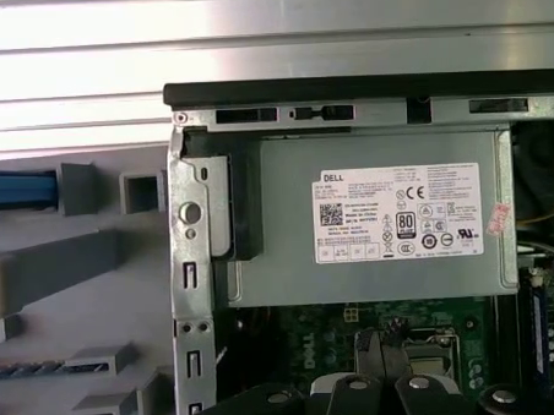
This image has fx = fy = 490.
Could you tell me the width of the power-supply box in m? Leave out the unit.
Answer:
0.07
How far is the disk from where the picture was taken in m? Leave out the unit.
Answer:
0.29
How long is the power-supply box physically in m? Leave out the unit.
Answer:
0.11
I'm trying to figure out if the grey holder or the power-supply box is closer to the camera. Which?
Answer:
power-supply box
